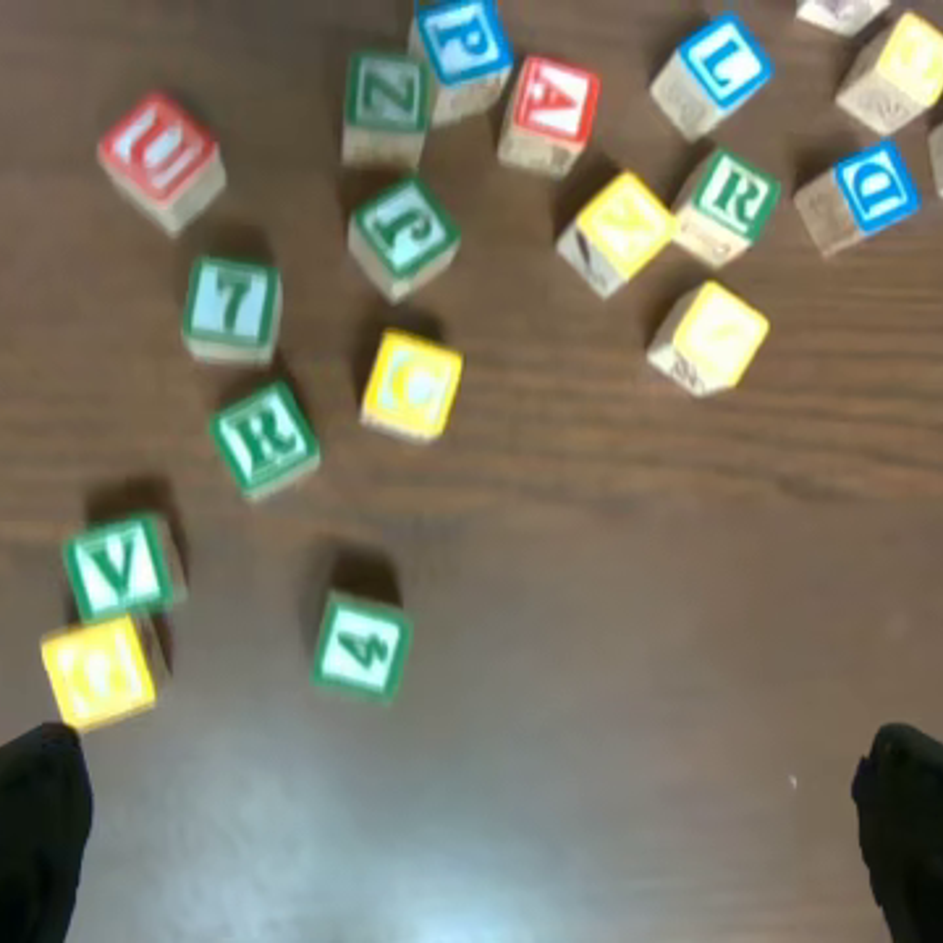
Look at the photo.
Along the camera's left-right direction, which way would the yellow-faced cube at <417, 368> have to move to get farther from the green-framed cube at <265, 441>: left or right?
Answer:
Right.
A lid slides in horizontally and hides the yellow-faced cube at <417, 368> only after hiding the green-framed cube at <265, 441>. From which side of the image does it enter: left or right?
Answer:
Left.
